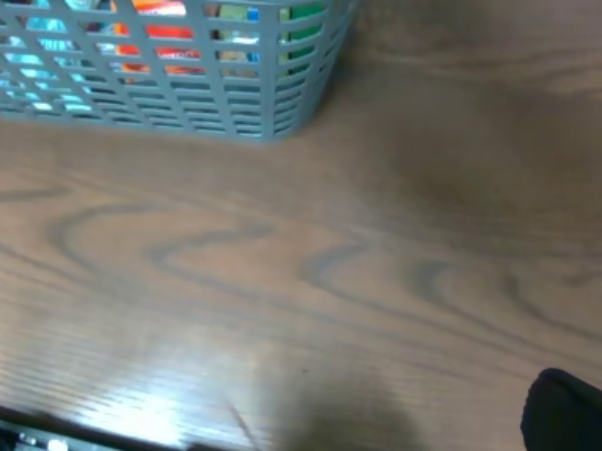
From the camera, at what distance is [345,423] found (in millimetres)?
425

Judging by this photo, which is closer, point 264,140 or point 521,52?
point 264,140

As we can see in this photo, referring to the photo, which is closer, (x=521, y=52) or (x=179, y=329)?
(x=179, y=329)

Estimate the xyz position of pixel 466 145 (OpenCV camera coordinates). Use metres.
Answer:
(0.149, -0.073, 0.485)

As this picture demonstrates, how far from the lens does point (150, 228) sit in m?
0.46

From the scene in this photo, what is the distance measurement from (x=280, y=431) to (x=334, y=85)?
31.7 centimetres

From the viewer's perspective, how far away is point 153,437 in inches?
16.35

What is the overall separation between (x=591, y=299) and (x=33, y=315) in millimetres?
484

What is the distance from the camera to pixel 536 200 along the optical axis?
475mm

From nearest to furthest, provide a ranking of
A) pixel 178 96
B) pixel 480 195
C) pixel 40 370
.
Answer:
pixel 178 96 < pixel 40 370 < pixel 480 195

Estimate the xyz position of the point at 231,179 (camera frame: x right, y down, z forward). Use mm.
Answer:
(-65, -42, 468)

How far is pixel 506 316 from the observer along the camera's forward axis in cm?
45.0

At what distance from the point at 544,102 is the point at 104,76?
393 mm

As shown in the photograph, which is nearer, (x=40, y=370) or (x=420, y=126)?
(x=40, y=370)

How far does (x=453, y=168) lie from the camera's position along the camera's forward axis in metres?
0.48

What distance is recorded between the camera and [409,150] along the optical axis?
482 millimetres

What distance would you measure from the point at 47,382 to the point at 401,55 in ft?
1.46

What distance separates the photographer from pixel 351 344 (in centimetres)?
43.9

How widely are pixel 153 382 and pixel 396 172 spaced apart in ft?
0.94

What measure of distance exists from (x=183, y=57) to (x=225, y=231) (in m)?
0.19

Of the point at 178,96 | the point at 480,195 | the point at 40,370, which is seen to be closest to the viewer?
the point at 178,96

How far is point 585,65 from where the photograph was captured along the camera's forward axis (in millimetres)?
508

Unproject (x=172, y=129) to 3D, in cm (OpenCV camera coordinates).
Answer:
(-12.1, -9.0, 46.8)
